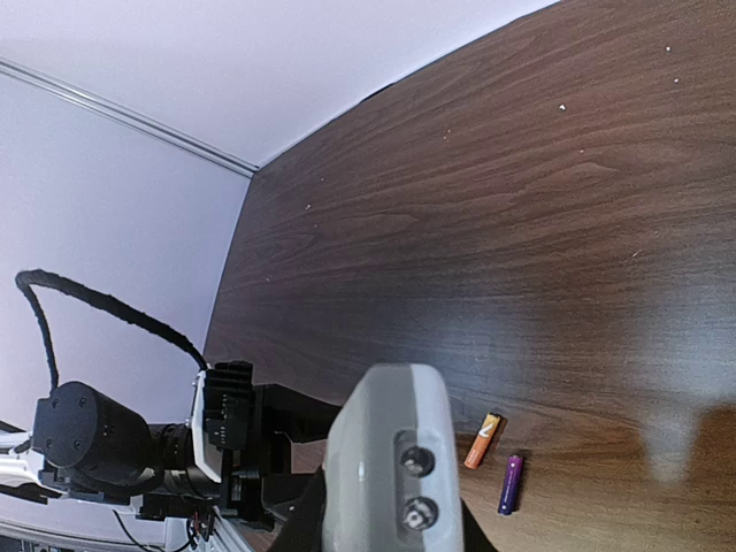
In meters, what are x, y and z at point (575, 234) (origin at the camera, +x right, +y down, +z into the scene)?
(0.148, -0.029, 0.259)

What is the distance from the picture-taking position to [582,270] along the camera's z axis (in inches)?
9.75

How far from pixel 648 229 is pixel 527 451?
17.2cm

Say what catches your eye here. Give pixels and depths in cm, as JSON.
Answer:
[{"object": "remote control", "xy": [391, 461], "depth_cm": 5.4}]

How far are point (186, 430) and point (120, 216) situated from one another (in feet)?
2.382

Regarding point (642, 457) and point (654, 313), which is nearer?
point (642, 457)

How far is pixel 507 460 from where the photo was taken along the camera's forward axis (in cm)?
24.4

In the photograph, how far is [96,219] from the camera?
717 millimetres

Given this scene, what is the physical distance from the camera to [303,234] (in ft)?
1.936

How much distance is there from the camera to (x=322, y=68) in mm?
564

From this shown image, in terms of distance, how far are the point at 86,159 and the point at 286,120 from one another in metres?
0.487

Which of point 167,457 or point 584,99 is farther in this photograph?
point 584,99

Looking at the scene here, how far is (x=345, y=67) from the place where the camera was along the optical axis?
21.73 inches

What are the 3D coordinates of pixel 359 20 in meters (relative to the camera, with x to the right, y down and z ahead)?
(-0.019, -0.345, 0.454)

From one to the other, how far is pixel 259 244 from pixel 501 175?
517 millimetres

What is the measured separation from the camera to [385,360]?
370 millimetres

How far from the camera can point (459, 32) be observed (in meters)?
0.432
